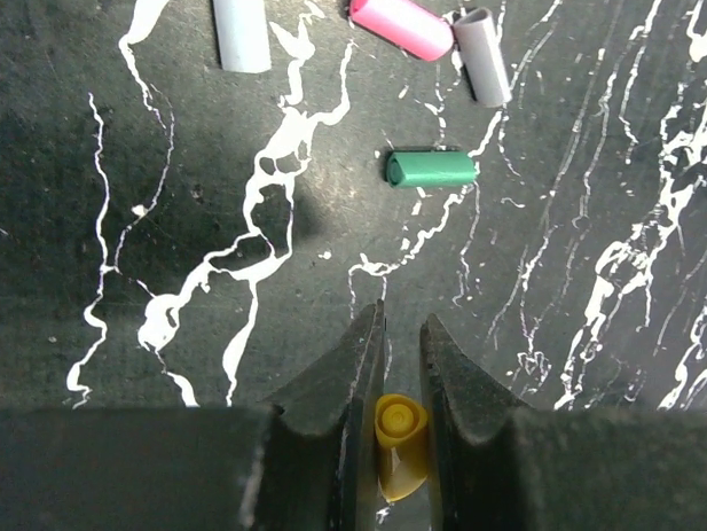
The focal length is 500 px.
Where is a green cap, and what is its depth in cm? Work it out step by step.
Pixel: (431, 169)
Endpoints: (386, 169), (476, 169)
Size in pixels = 476 − 386 = 90 px
Real size ≈ 3.3 cm
Distance from the camera = focal length × real size ÷ size in pixels = 500 × 3.3 ÷ 90 = 18.3 cm
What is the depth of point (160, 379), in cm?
16.5
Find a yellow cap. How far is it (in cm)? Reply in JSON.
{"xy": [400, 439], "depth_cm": 10.0}
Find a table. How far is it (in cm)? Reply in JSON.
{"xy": [47, 267], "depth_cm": 13.4}
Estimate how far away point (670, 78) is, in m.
0.23
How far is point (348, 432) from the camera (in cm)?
6.8
